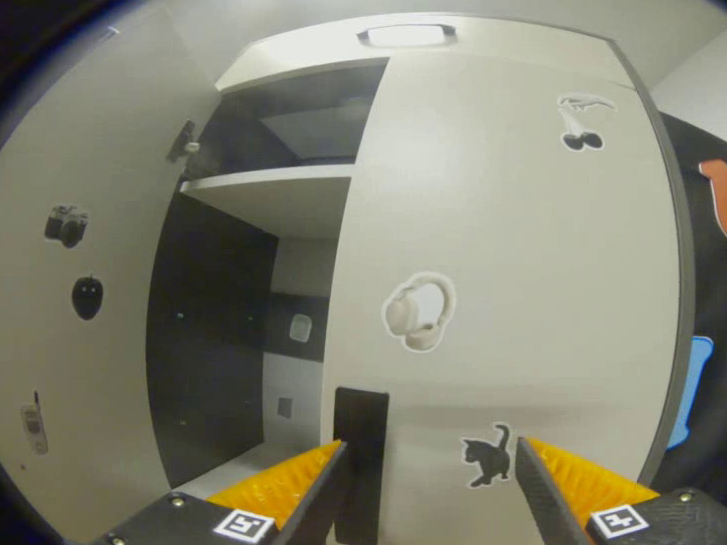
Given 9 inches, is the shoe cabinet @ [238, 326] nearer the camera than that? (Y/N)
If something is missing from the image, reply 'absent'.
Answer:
N.
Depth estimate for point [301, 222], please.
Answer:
Approximately 18.5 inches.
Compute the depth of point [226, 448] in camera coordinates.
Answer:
Approximately 15.8 inches.
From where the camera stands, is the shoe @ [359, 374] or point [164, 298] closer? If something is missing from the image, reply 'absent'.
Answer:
absent
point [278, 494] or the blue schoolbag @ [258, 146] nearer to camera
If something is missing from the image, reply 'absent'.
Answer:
absent
